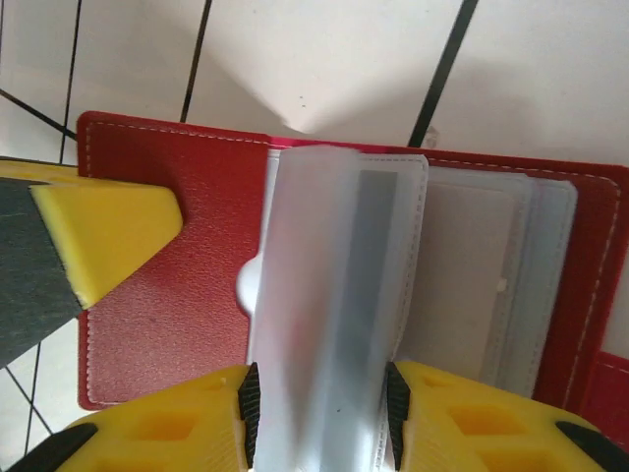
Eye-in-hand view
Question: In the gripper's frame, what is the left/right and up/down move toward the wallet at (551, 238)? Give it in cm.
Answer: right: 5.3 cm, up: 3.3 cm

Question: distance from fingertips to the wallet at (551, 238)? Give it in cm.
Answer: 6.3 cm

